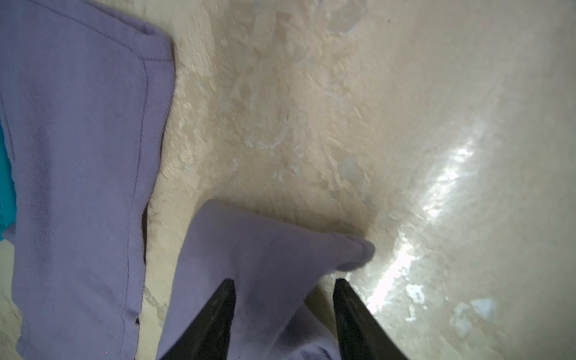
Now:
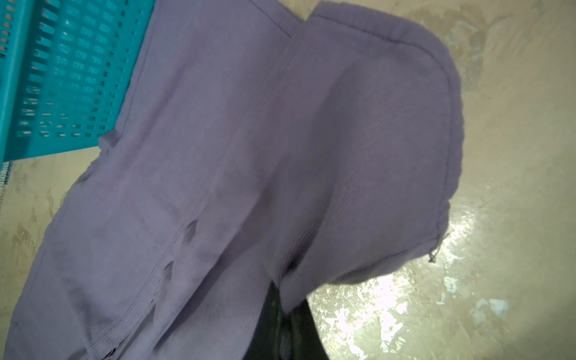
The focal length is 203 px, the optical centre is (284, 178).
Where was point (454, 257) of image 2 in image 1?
[411, 259]
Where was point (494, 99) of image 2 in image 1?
[395, 21]
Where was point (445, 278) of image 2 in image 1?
[408, 287]
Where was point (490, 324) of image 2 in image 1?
[479, 331]
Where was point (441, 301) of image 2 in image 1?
[411, 316]
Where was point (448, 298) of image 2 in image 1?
[419, 311]
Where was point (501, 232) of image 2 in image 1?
[460, 210]
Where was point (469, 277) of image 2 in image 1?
[437, 278]
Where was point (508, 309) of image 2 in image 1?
[497, 309]
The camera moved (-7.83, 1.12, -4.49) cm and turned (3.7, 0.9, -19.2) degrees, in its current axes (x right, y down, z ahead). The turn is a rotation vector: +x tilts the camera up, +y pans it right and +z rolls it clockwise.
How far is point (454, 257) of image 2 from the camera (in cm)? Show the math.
Same point in image 1: (411, 259)
Lens distortion: small
Corrected for the turn = (411, 259) rotated by (-3.7, -0.9, 19.2) degrees = (374, 312)
Disparity in x = 374 − 454 = -80 px
Pixels from centre = 374 − 284 = 90 px
Depth = (focal length × move right − pixels from centre × move ahead) ÷ disparity = (203 × (-7.83) − 90 × (-4.49)) ÷ (-80) = (-1589.49 − (-404.1)) ÷ (-80) = -1185.39 ÷ (-80) = 14.8 cm
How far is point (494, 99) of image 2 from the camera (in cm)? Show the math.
Same point in image 1: (395, 21)
Lens distortion: small, but non-square pixels can throw off triangulation
Estimated depth ≈ 13.7 cm
